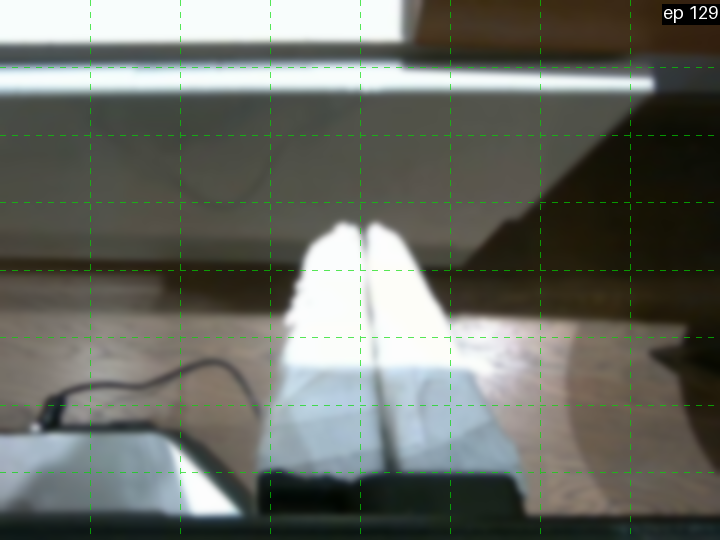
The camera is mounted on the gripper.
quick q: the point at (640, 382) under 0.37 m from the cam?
no
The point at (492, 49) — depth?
I'd estimate 0.331 m.
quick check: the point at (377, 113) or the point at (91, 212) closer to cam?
The point at (377, 113) is closest.
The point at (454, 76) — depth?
0.343 m, roughly.
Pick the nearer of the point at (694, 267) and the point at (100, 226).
Should be the point at (100, 226).
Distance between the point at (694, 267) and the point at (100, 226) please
Somewhere around 1.029 m.
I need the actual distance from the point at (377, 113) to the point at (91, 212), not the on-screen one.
I get 0.427 m.
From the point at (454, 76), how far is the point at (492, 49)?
About 0.029 m.
